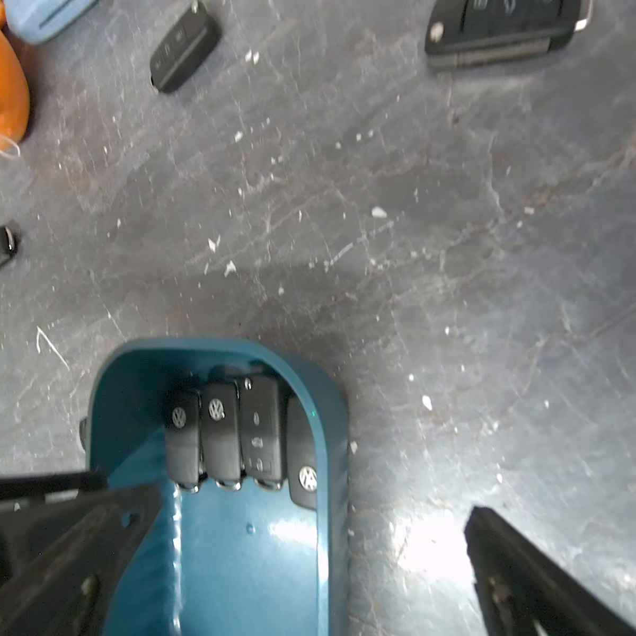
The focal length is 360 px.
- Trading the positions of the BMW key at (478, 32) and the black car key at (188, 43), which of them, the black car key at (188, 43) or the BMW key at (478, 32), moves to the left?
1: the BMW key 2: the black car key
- 1
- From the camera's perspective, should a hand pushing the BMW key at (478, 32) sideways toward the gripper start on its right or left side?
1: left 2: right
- 2
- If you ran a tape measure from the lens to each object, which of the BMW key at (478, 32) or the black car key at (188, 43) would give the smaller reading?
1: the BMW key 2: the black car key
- 1
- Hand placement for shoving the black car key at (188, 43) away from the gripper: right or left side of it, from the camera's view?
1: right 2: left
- 1
